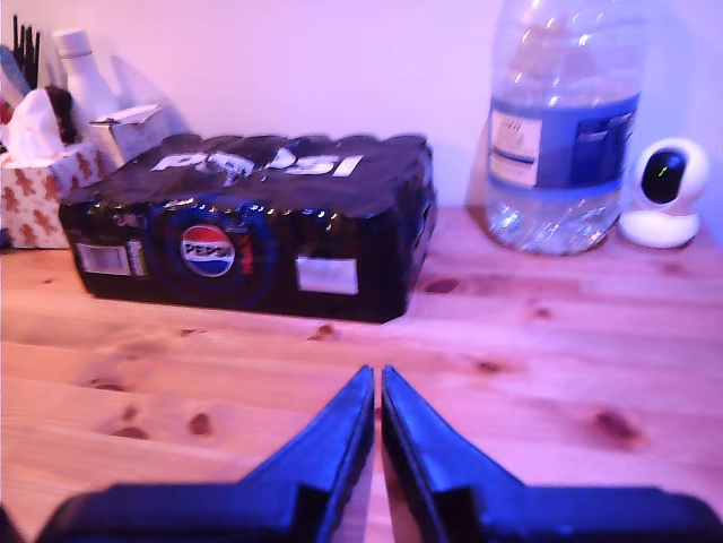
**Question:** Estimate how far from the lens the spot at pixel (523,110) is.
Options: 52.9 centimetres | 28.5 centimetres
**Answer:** 52.9 centimetres

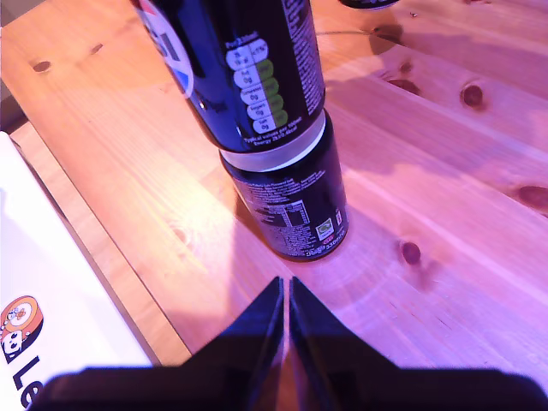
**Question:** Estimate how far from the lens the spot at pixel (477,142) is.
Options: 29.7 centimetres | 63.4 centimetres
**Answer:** 29.7 centimetres

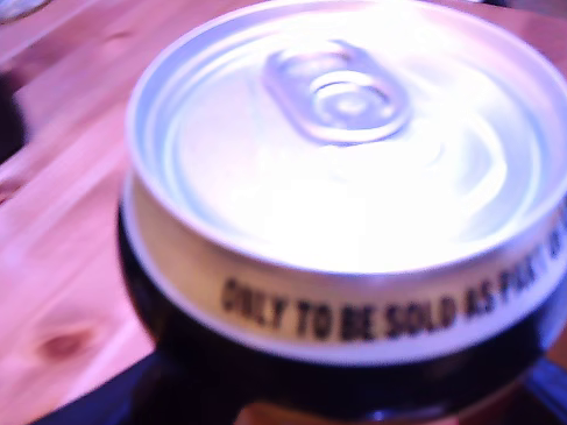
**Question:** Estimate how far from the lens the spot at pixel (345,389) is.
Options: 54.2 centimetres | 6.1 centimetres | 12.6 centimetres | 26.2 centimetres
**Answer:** 6.1 centimetres

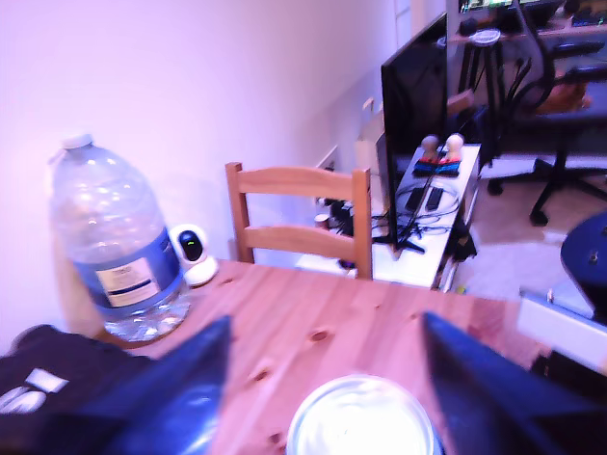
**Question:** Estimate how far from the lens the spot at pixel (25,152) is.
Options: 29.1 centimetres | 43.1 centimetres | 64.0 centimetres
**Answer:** 64.0 centimetres

